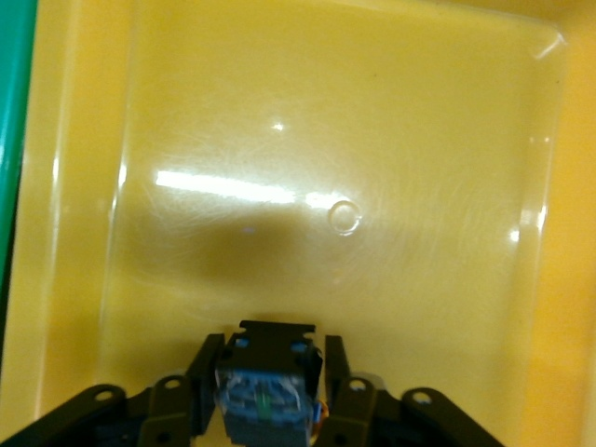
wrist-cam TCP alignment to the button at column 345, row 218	33 millimeters to the right, then 61 millimeters up
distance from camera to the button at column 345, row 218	178 millimeters
